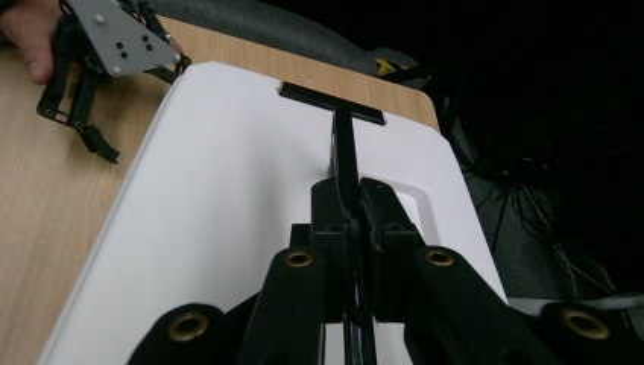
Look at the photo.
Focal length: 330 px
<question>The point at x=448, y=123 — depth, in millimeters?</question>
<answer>1373 mm</answer>
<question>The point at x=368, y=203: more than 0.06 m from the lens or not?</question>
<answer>Yep</answer>
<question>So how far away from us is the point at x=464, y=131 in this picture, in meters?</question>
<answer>1.701 m</answer>
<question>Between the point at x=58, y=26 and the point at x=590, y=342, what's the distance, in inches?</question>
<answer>14.8 in</answer>
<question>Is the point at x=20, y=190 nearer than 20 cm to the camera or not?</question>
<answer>Nope</answer>
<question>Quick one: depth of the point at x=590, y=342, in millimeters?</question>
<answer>50 mm</answer>
